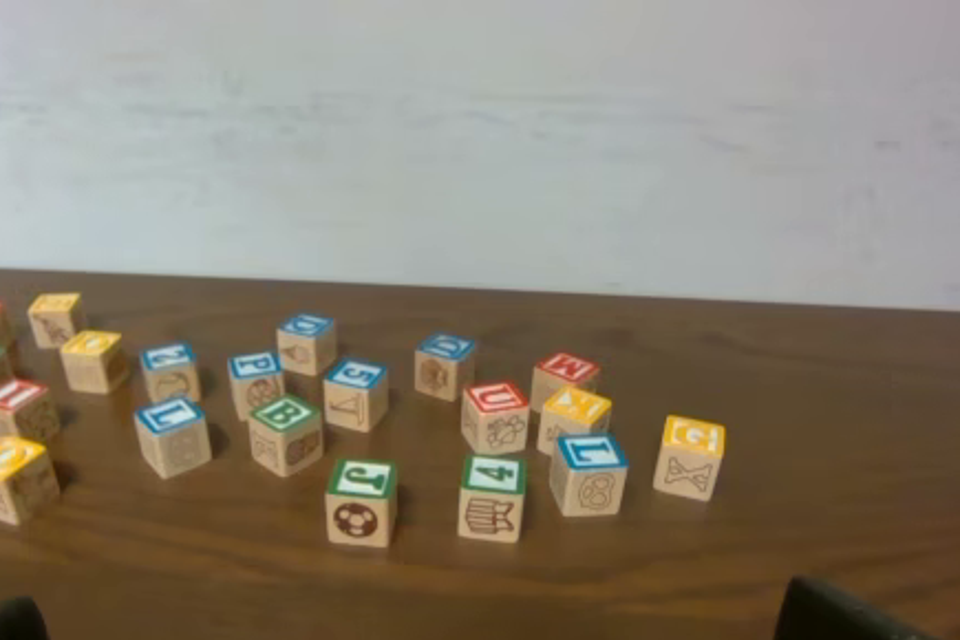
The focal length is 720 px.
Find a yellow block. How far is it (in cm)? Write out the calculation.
Pixel: (691, 433)
Opposite edges: (664, 427), (724, 442)
Apparent size = sqrt((724 - 664)^2 + (442 - 427)^2) = 62 px
Actual size: about 3.0 cm
Depth = focal length * actual size / apparent size = 720 * 3.0 / 62 = 34.8 cm
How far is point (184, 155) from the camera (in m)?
0.590
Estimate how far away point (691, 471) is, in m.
0.373
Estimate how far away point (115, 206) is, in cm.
62.0
